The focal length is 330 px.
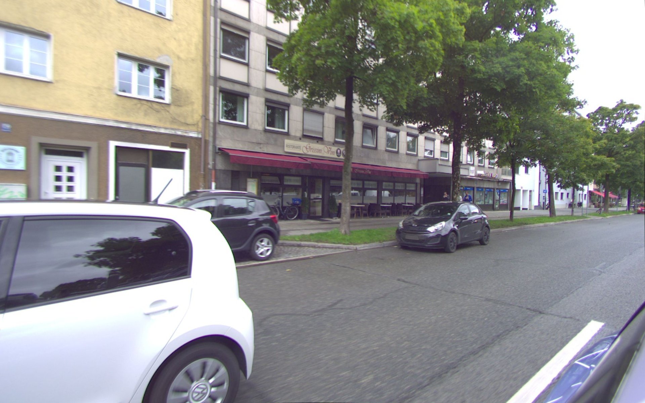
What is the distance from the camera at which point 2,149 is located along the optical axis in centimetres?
970

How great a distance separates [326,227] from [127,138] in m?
8.05

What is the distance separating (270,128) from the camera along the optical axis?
15.8 meters

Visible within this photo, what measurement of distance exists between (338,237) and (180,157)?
809 cm

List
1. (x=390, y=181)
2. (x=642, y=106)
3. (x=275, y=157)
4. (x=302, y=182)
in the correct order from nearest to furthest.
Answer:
1. (x=275, y=157)
2. (x=302, y=182)
3. (x=390, y=181)
4. (x=642, y=106)

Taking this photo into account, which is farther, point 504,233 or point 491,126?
point 491,126

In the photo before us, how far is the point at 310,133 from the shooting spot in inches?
685

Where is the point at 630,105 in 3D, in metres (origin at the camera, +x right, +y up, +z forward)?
(34.54, 9.78, 36.88)

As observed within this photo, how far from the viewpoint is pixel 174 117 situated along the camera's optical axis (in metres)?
12.9

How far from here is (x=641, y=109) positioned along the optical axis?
37.4m

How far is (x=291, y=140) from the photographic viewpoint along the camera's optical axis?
1655 cm

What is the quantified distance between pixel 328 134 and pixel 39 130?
12161mm

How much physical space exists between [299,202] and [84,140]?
884 centimetres

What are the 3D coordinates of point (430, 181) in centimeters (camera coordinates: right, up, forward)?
(974, 134, 2895)

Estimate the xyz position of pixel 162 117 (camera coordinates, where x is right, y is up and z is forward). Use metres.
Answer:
(-5.89, 2.93, 12.61)

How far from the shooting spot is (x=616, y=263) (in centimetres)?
804

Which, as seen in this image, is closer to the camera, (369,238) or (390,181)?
(369,238)

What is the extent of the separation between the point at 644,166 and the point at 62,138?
51.2 meters

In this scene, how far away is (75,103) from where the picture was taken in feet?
35.6

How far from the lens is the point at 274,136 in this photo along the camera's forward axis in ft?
52.2

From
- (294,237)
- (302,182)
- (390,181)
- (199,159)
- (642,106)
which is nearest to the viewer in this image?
(294,237)

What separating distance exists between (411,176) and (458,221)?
12.4 m
